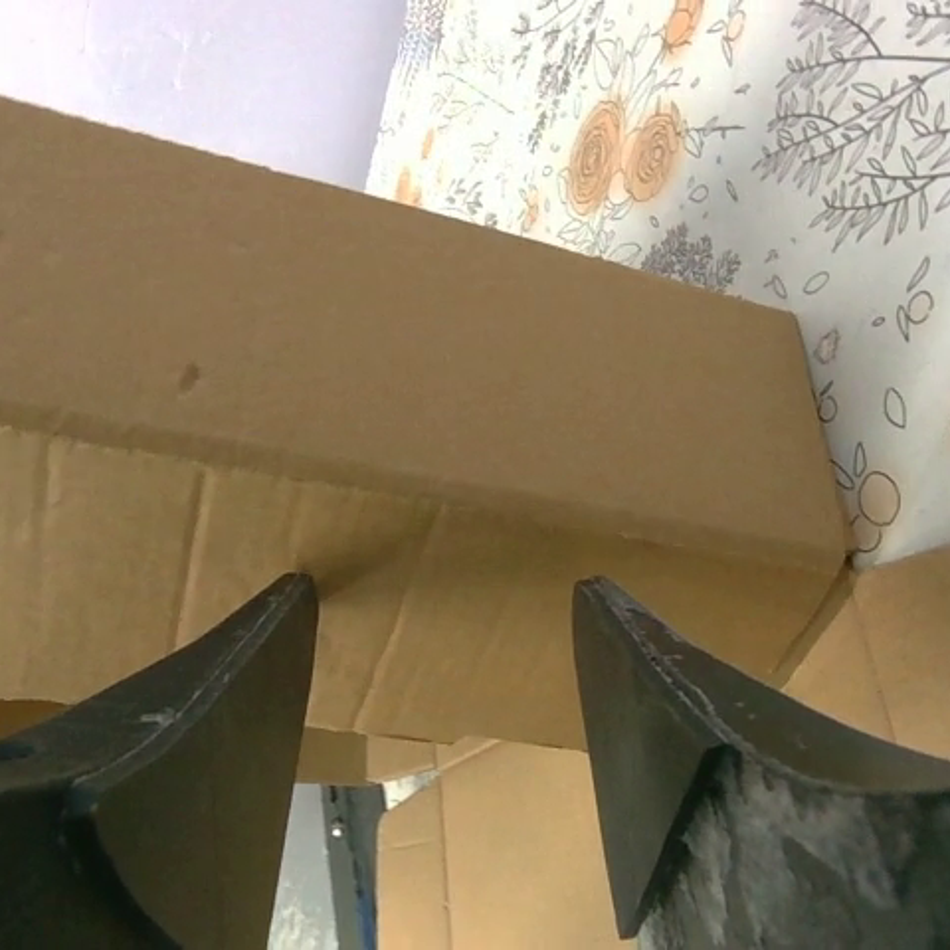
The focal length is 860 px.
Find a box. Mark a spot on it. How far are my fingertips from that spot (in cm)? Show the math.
Where the fingertips would meet: pixel (443, 590), depth ~ 14.9 cm
Box: pixel (115, 375), depth ~ 13.6 cm
Ahead = object depth - fingertip depth = 13.6 - 14.9 = -1.3 cm
Right of the fingertips ~ -5.2 cm
Down from the fingertips ~ -3.6 cm
Straight-line distance = sqrt(ahead**2 + right**2 + down**2) = sqrt((-1.3)**2 + (-5.2)**2 + (-3.6)**2) = 6.5 cm
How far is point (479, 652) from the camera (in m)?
0.170
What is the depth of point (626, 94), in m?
0.282
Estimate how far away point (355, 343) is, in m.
0.155
